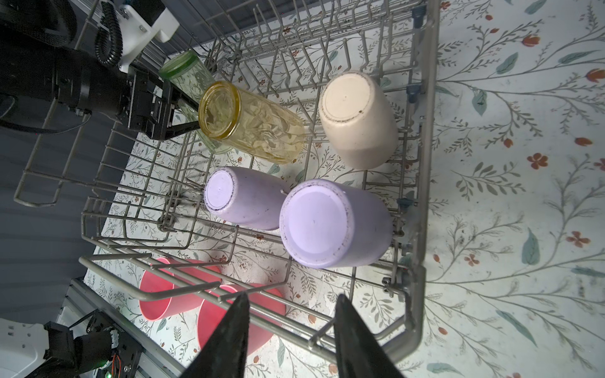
Prompt: If this photo were rotated 180 degrees, would the lilac cup at (335, 219) end up to the left or right of the pink opaque plastic tumbler at (179, 305)?
Response: left

Prompt: Scanning the photo from the right edge inward, does the lilac cup at (335, 219) show up later than the pink cup at (211, 315)?
Response: no

Prompt: If a wipe transition reveals the image starting from the left edge, is the gripper revealed after or before the beige cup at (356, 113)?
Response: before

Prompt: After trading the spots of the beige cup at (356, 113) and the pink opaque plastic tumbler at (179, 305), which way would the pink opaque plastic tumbler at (179, 305) have moved in the picture, right or left?
Response: right

Prompt: Viewing this photo on a small screen that starts at the top and scrolls down, which of the lilac cup at (335, 219) or the beige cup at (356, 113) comes into view first?
Response: the beige cup

Prompt: Using a camera frame where z increases straight out from the lens, is the z value of the pink opaque plastic tumbler at (179, 305) larger than that of the beige cup at (356, 113)?
Response: yes

